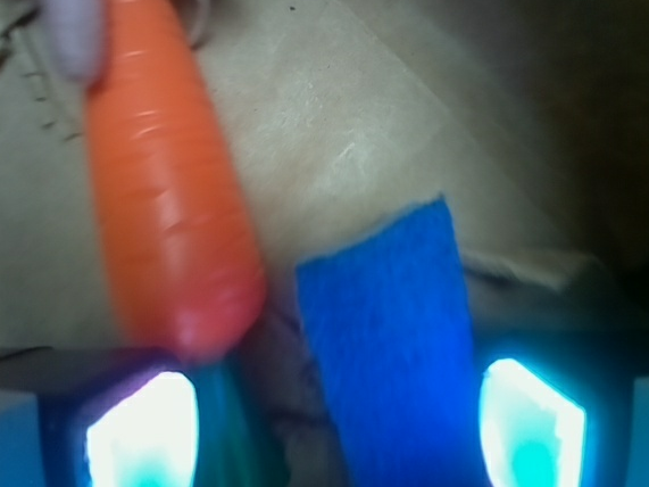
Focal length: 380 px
If I'm looking through this camera, how far away is pixel (x=371, y=40)? I need it in centimetres. 9.0cm
Determine the distance from pixel (x=46, y=50) to pixel (x=346, y=200). I need it in centimetres. 7.9cm
If I'm looking through this camera, how far away is pixel (x=5, y=44)? I need it in centimetres. 7.9cm
Give the depth of pixel (x=242, y=175) relative to the camera. I need it in centimetres. 8.9cm
Please report the distance between the lens and pixel (x=346, y=200). I need it in centimetres. 9.3cm
